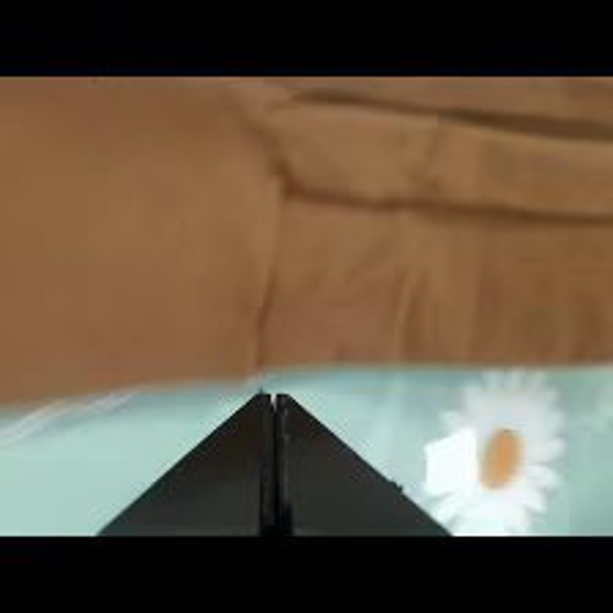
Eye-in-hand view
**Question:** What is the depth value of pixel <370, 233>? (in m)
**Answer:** Maybe 0.333m.

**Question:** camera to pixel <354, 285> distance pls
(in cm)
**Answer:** 33.1cm or so.

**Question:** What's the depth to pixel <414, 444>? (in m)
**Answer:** Around 0.362m.

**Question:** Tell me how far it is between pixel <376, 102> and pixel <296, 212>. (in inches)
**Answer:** roughly 2.8in

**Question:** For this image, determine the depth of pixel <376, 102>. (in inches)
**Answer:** It's about 12.9in away.

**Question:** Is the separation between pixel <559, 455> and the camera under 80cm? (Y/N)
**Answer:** Y

